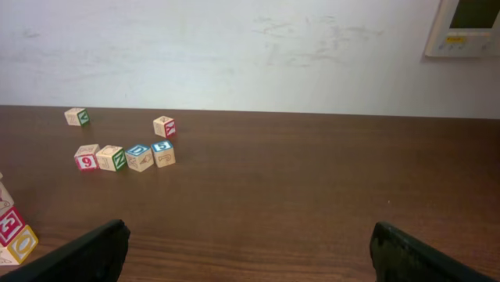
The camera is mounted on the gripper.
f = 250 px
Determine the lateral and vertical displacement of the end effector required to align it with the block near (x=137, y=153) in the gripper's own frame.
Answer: left 17.6 cm, down 11.5 cm
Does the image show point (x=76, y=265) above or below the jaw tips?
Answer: below
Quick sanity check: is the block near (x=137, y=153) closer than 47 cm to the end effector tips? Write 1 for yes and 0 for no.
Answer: 1
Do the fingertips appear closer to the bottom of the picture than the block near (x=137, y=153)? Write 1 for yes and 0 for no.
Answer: 1
